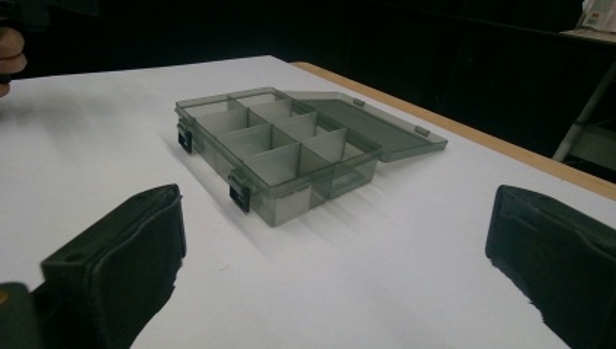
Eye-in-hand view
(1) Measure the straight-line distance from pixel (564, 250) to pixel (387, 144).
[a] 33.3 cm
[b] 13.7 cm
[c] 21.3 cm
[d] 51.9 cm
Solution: [a]
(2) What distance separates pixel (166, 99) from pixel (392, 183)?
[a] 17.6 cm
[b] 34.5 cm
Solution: [b]
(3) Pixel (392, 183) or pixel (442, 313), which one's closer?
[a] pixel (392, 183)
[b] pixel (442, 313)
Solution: [b]
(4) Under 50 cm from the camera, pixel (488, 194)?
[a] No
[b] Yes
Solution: [b]
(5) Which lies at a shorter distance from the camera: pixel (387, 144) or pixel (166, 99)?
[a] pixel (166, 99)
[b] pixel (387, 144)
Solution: [b]
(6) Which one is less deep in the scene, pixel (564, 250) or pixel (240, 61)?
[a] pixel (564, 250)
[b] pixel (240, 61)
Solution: [a]
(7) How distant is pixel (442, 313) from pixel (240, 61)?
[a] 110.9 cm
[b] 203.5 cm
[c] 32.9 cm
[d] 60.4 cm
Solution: [d]
